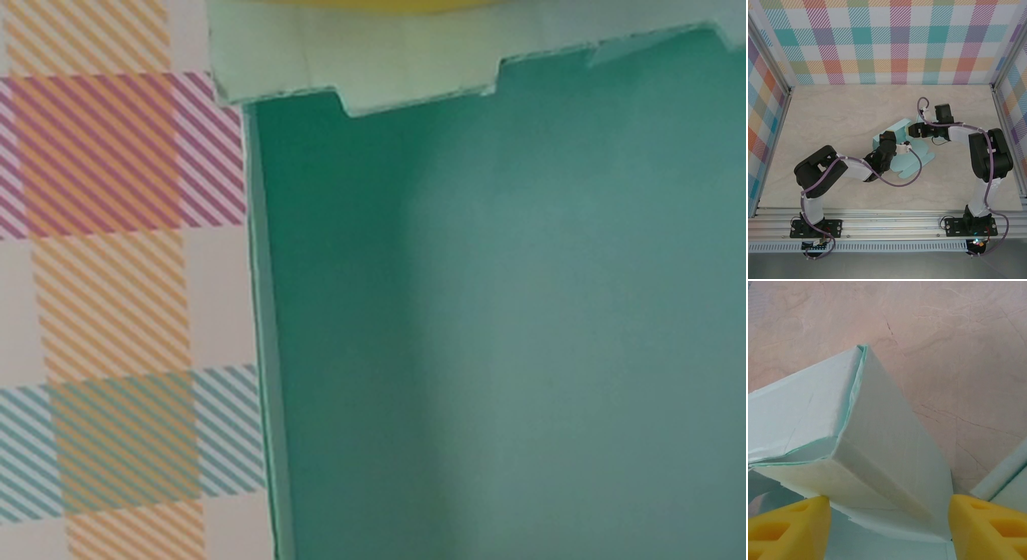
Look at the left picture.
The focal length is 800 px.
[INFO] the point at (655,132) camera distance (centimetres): 12
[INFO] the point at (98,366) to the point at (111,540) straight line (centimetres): 12
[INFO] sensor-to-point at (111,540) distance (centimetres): 49
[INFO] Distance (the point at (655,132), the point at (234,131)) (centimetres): 38
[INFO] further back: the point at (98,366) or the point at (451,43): point at (98,366)
